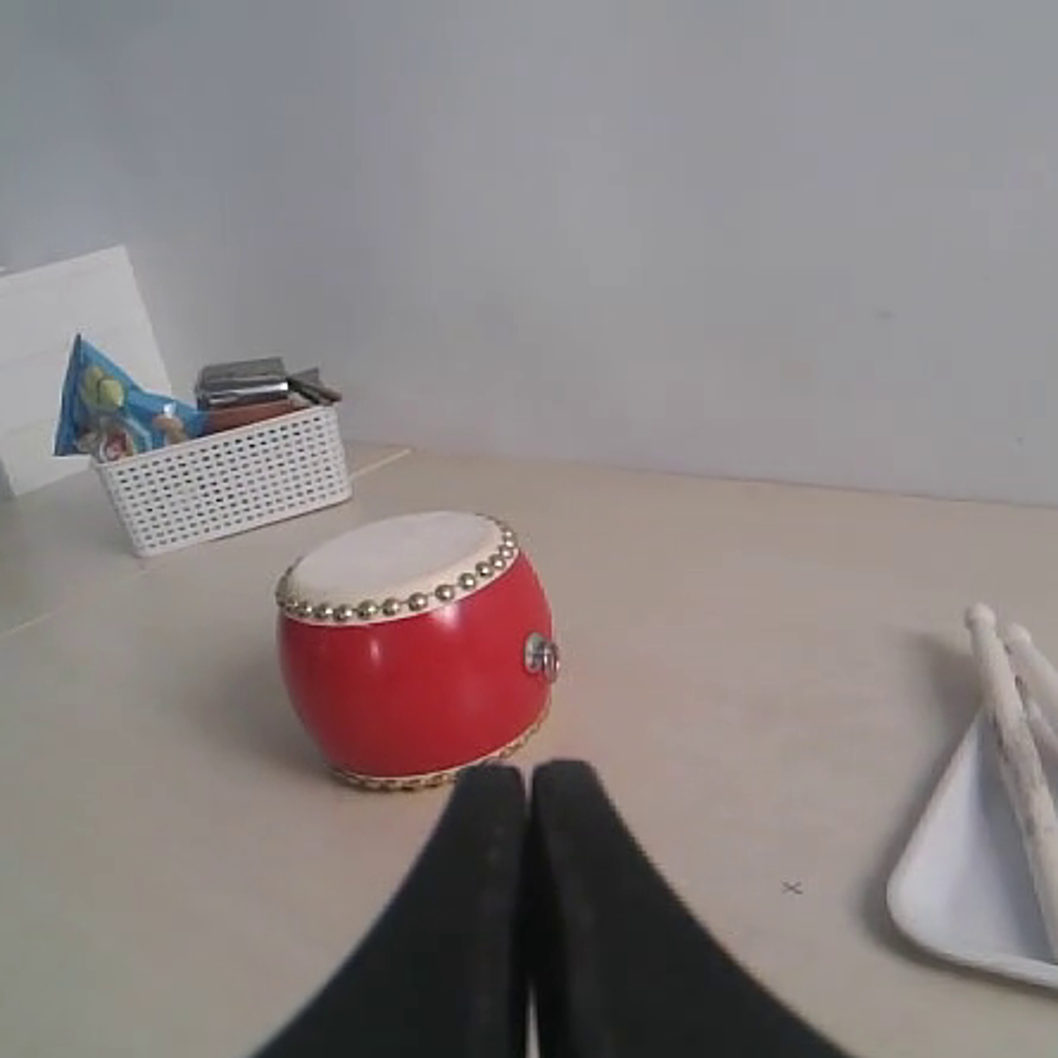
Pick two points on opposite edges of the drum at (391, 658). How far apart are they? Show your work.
True span ≈ 13.7 cm
Endpoints: (290, 698), (545, 598)
Apparent span = √((545 - 290)² + (698 - 598)²) = 274 px
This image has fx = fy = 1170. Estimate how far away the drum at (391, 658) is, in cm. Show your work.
Depth = focal length · true span / apparent span = 1170 · 13.7 / 274 = 58.5 cm
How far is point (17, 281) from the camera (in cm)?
139.5
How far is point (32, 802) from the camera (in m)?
0.659
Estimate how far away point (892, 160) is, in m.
0.711
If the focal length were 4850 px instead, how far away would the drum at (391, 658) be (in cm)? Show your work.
Depth = focal length · true span / apparent span = 4850 · 13.7 / 274 = 242.5 cm
